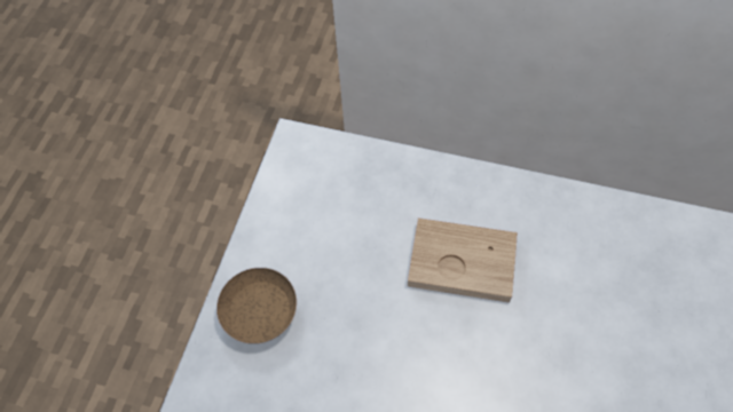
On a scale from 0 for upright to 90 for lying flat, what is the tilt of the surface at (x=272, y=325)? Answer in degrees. 89 degrees
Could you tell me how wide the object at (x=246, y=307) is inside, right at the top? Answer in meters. 0.108 metres
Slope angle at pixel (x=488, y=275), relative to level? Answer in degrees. 0 degrees
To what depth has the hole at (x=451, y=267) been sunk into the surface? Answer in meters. 0.009 metres
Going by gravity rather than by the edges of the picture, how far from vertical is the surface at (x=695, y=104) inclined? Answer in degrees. 0 degrees
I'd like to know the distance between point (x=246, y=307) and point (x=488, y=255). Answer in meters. 0.349 metres
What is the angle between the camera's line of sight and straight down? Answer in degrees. 29 degrees
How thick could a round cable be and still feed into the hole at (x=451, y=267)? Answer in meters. 0.040 metres
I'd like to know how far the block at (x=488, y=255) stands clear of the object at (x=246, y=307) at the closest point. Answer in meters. 0.155 metres
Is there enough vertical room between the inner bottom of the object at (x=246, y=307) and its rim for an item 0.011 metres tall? Yes
